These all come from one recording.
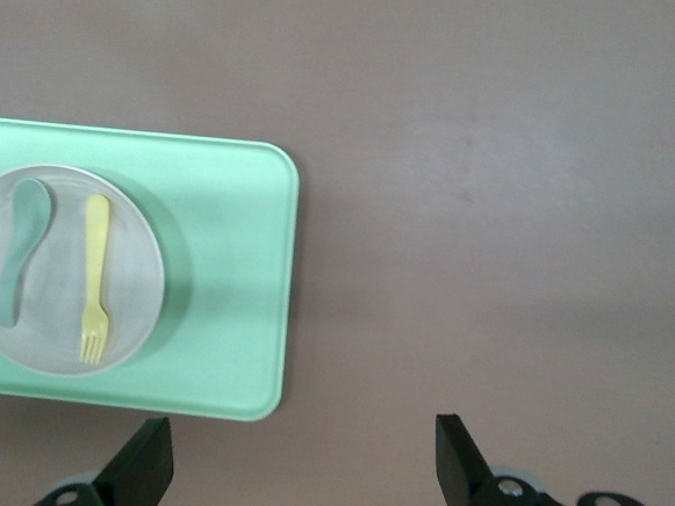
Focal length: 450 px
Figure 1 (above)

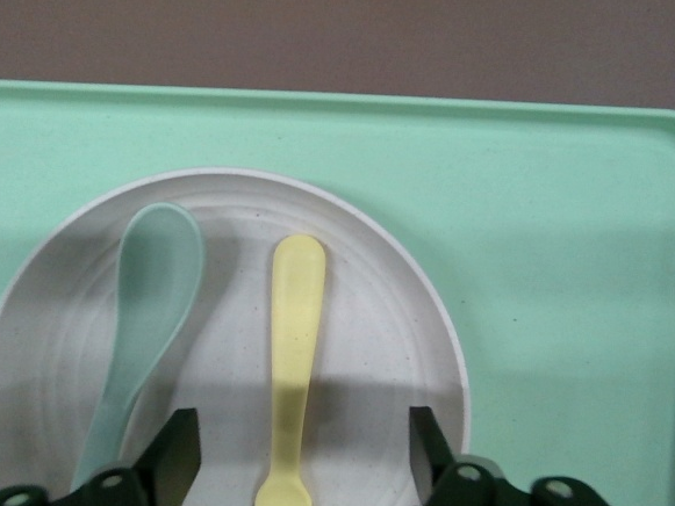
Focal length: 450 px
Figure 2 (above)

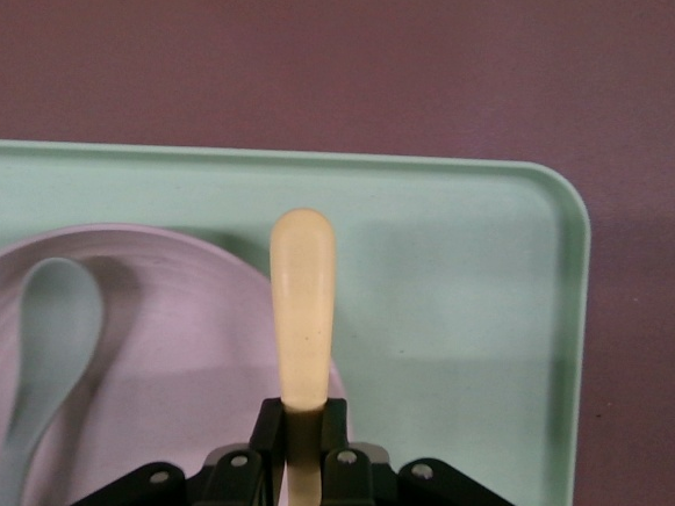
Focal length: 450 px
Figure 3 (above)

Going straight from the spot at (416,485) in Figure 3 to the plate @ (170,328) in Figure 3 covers 14.6 centimeters.
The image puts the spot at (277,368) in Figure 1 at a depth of 43.4 centimeters.
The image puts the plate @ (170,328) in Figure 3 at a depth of 21.1 centimeters.
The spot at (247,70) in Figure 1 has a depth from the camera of 39.8 centimeters.
